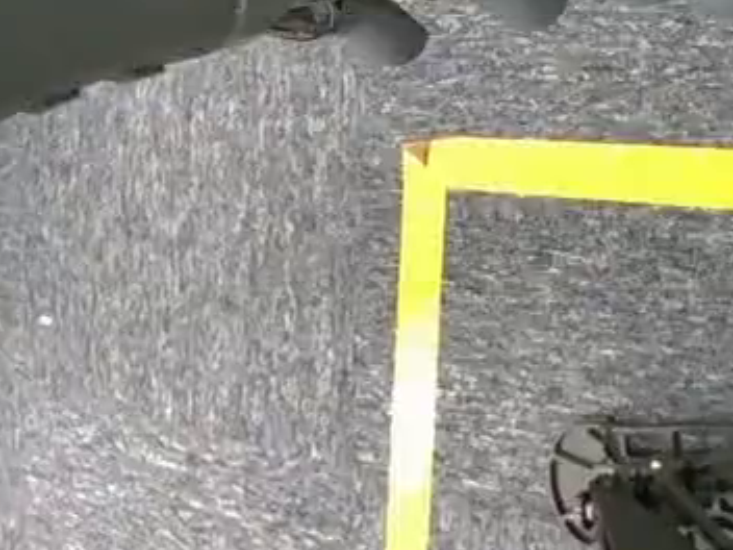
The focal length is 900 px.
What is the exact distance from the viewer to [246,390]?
97.1 centimetres

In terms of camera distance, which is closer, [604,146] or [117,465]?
[604,146]

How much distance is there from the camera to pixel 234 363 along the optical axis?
978mm

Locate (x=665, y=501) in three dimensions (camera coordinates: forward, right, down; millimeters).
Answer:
(626, 215, 163)

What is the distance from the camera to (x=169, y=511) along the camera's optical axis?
107.1cm

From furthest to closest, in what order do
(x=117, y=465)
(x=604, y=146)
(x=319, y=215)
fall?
1. (x=117, y=465)
2. (x=319, y=215)
3. (x=604, y=146)

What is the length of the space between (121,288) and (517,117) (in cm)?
54.3

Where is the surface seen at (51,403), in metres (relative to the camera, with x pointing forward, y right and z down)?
(1.182, -0.376, 0.154)

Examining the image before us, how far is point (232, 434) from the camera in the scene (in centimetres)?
99.3

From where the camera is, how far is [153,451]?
1.075 metres

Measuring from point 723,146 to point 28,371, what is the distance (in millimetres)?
912

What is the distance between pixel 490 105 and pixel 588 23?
110 mm

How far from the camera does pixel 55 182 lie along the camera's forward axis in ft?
3.706

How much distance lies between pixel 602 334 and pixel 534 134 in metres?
0.174

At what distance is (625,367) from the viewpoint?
2.300ft

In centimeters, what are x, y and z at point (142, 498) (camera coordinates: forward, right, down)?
(109.6, -24.8, 25.5)

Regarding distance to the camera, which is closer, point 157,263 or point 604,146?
point 604,146

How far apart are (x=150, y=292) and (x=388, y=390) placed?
33.0 centimetres

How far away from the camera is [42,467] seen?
1209mm

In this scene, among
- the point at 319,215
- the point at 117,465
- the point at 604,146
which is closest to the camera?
the point at 604,146

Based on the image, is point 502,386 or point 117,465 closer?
point 502,386

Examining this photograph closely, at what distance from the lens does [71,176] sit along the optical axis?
1.109 meters

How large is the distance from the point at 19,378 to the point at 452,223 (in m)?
0.685
